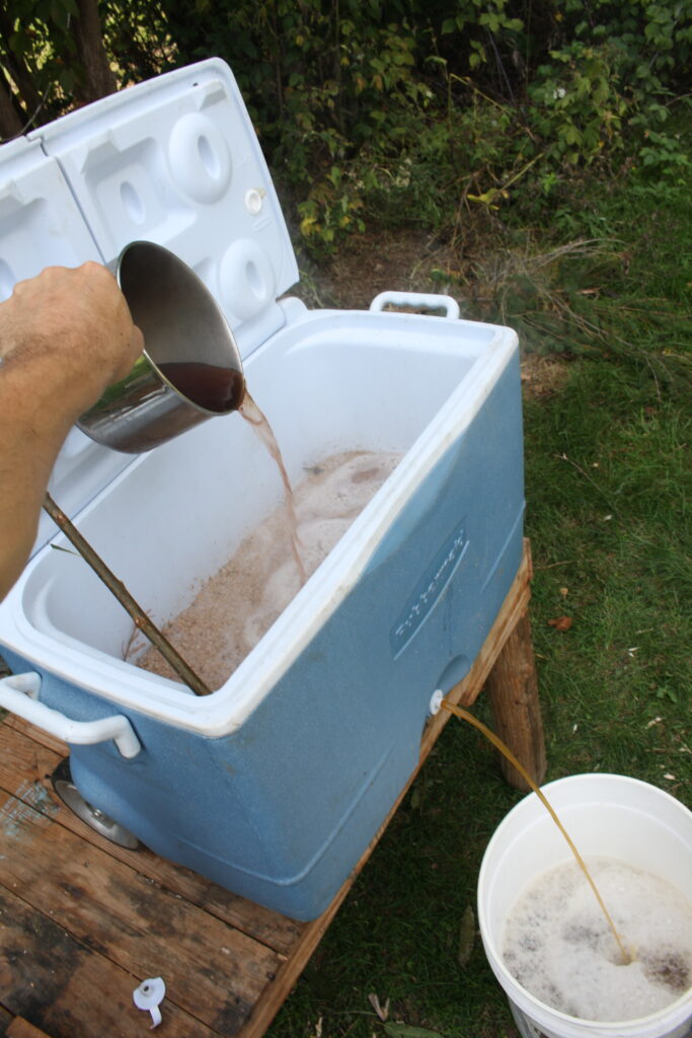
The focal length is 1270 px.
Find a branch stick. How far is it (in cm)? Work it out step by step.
Position in the image: (125, 598)
Edges: (46, 494), (204, 693)
Size in the image = sqrt((204 - 46)**2 + (693 - 494)**2) = 254 px
True size ~ 29.9 cm
Distance = focal length * true size / size in the image = 1270 * 29.9 / 254 = 149.5 cm
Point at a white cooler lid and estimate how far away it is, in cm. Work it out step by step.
Position in the image: (182, 187)
Edges: (103, 97), (283, 321)
Size in the image = sqrt((283 - 103)**2 + (321 - 97)**2) = 287 px
True size ~ 40.8 cm
Distance = focal length * true size / size in the image = 1270 * 40.8 / 287 = 180.5 cm
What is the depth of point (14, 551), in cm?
131.6
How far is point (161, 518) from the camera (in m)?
1.856
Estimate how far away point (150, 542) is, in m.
1.842
